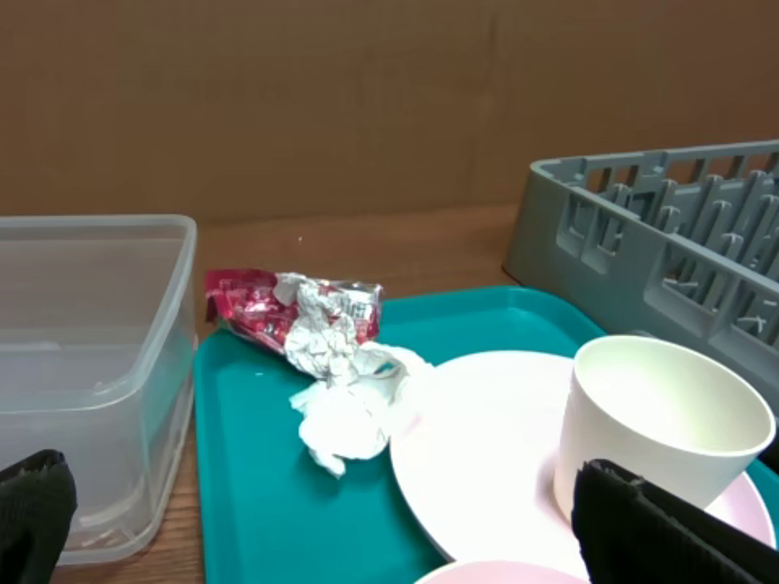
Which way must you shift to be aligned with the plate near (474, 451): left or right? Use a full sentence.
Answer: Aligning the TCP with the plate near (474, 451) requires a shift to the right.
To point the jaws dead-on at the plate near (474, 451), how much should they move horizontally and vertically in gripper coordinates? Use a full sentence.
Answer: Move the gripper 3.4 in to the right and 5.8 in down.
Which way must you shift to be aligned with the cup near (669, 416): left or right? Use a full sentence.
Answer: Aligning the TCP with the cup near (669, 416) requires a shift to the right.
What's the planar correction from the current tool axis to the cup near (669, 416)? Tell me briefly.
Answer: Go 6.7 in to the right and 3.8 in down.
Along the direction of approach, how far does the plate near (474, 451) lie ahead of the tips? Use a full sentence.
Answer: The plate near (474, 451) lies ahead of the gripper tips, along the gripper axis, by 6.6 in.
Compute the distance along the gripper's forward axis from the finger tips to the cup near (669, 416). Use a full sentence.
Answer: To be level with the cup near (669, 416), the gripper must still advance 5.4 in.
